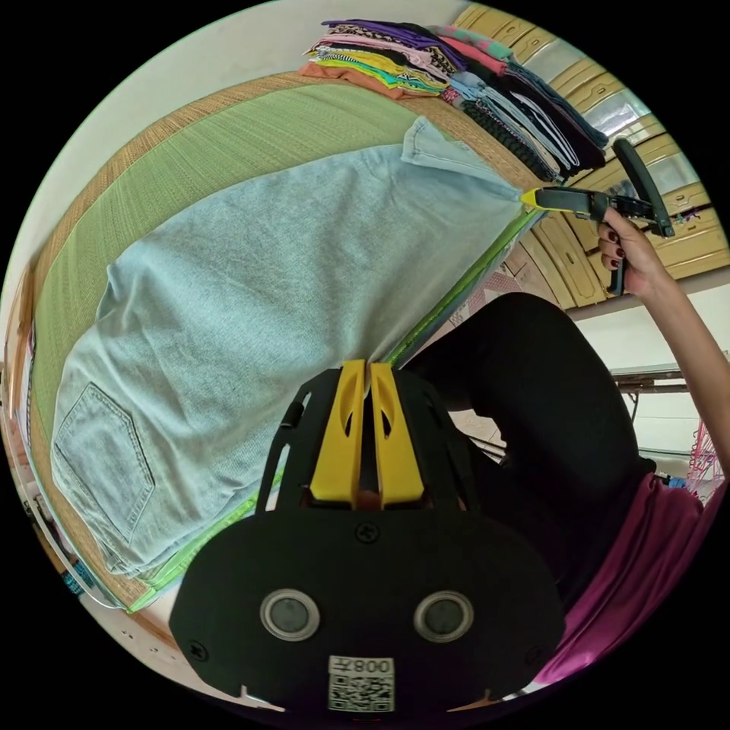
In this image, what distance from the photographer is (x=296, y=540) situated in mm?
46

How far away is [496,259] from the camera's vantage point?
377mm
